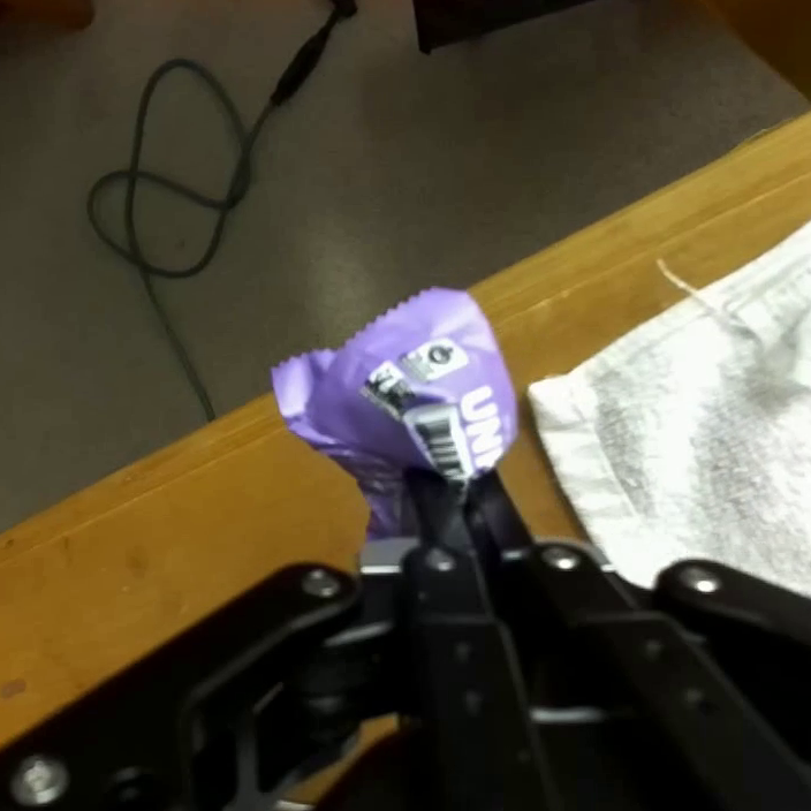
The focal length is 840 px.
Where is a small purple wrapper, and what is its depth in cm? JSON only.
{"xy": [400, 401], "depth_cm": 14.6}
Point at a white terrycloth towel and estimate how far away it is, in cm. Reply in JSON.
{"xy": [789, 439], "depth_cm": 21.6}
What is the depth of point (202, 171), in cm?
124.4
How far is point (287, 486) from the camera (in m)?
0.303
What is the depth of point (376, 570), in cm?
13.3
